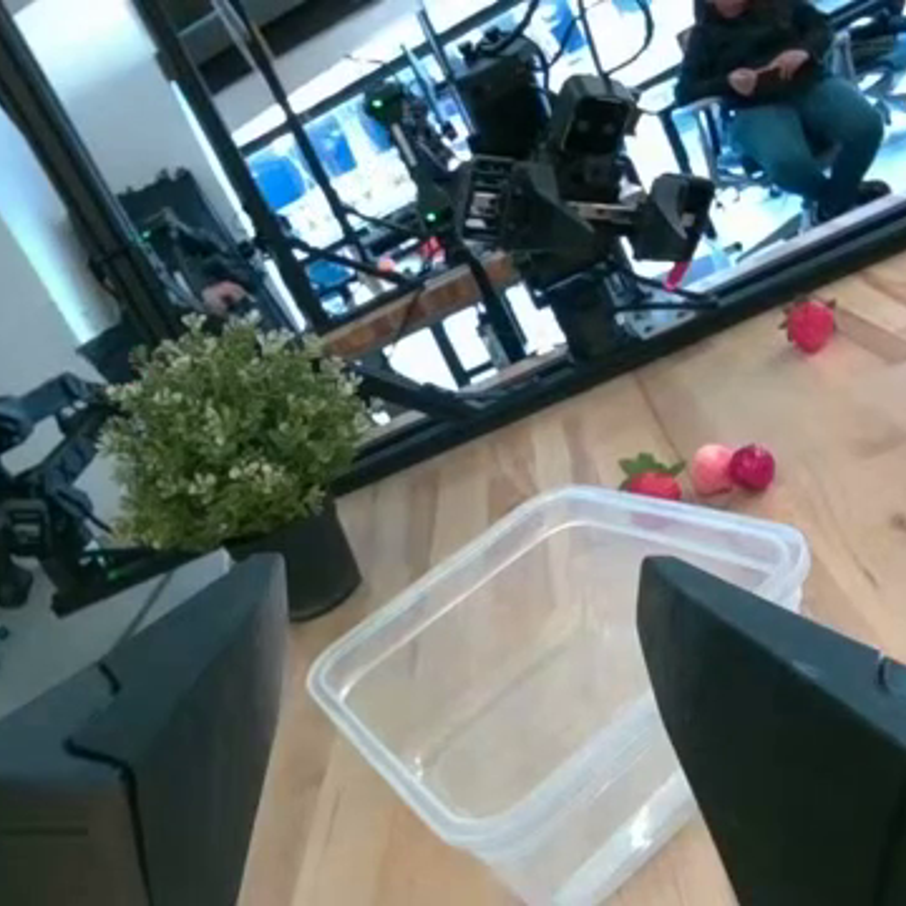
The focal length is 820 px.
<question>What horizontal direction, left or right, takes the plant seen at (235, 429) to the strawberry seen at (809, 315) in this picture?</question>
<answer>right</answer>
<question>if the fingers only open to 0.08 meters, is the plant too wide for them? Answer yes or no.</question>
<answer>yes</answer>
